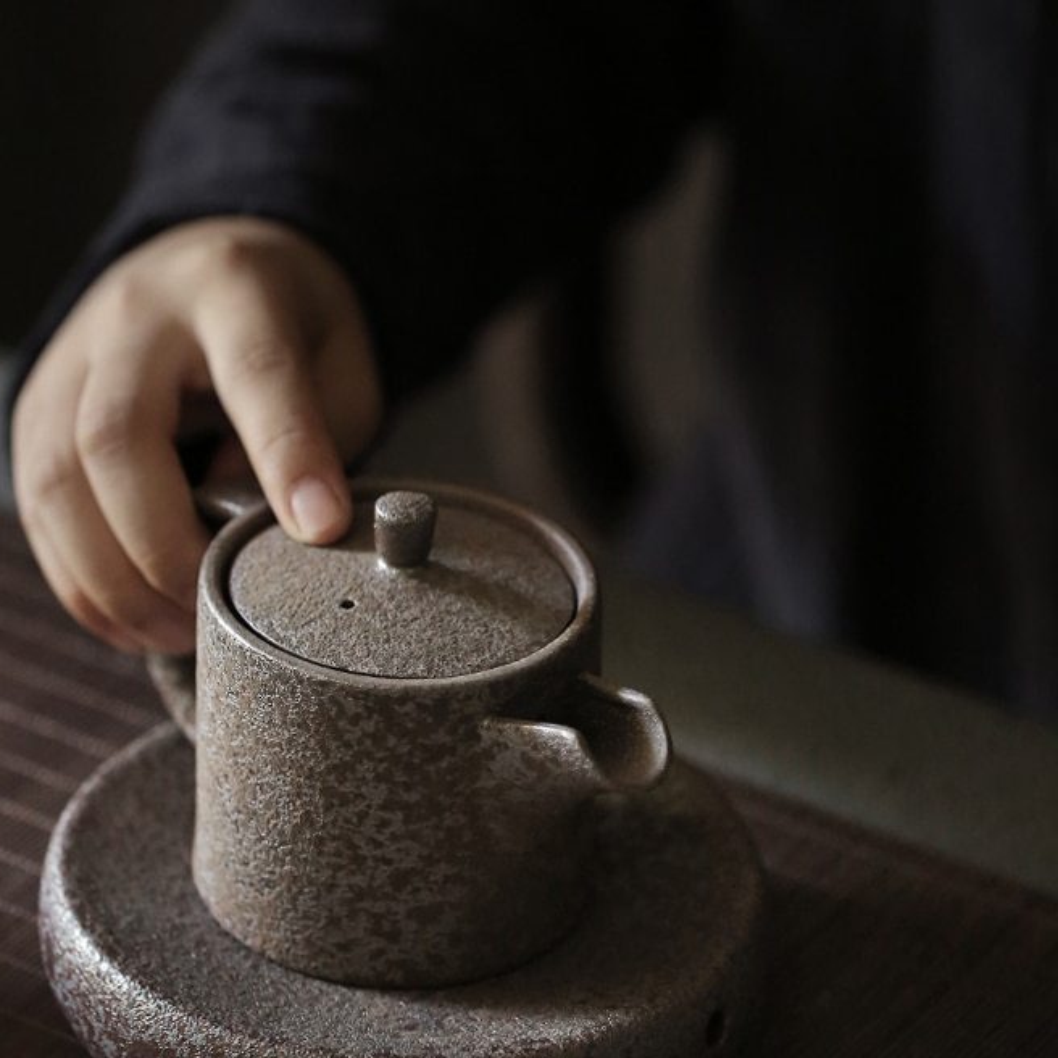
camera-to-round teapot stand distance - 61 cm.
distance from camera to the teapot lid - 60 cm.
further back: the ceramic teapot at <399, 733> or the spot at <304, 278> - The spot at <304, 278>.
